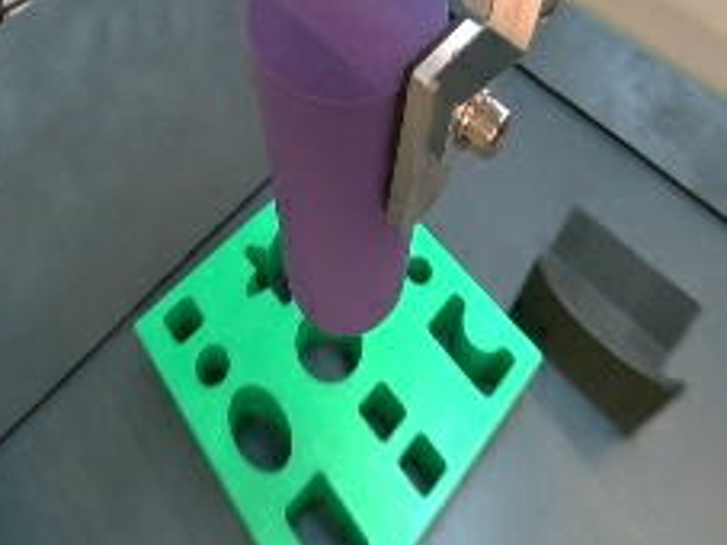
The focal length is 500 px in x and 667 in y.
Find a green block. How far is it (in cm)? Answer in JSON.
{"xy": [334, 456], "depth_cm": 35.3}
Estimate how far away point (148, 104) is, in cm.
44.5
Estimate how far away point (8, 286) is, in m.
0.39
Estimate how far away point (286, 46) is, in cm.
11.5
